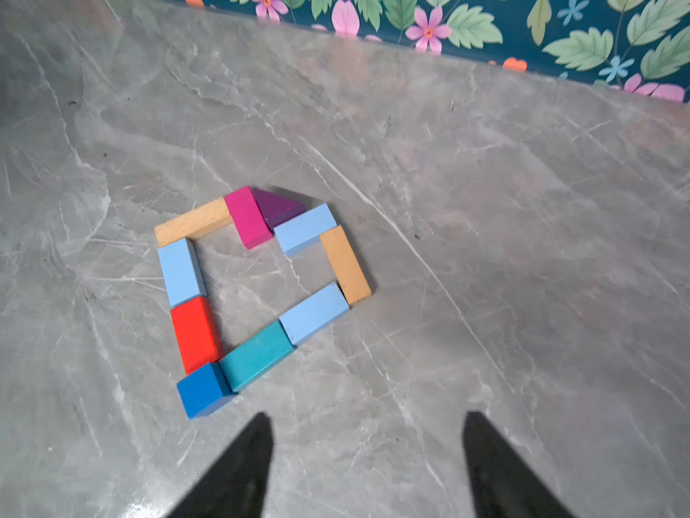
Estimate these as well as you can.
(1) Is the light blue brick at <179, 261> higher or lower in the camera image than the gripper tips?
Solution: higher
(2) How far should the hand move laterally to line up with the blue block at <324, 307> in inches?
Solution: 1.1 inches left
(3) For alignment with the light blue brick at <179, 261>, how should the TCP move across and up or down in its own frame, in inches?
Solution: 6.9 inches left, 1.8 inches down
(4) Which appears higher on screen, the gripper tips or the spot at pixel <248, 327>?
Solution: the spot at pixel <248, 327>
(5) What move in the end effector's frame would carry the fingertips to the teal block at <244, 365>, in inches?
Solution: 3.8 inches left, 4.2 inches down, 5.4 inches forward
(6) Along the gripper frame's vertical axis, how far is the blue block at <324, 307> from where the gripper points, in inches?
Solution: 2.9 inches down
